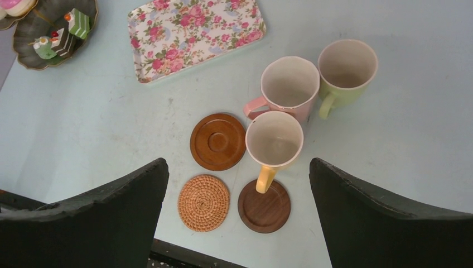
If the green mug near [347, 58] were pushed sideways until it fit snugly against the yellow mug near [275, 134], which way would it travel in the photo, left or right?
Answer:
Left
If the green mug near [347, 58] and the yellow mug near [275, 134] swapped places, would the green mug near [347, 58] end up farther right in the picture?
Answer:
No
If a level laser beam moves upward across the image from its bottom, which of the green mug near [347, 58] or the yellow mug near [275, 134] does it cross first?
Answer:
The yellow mug
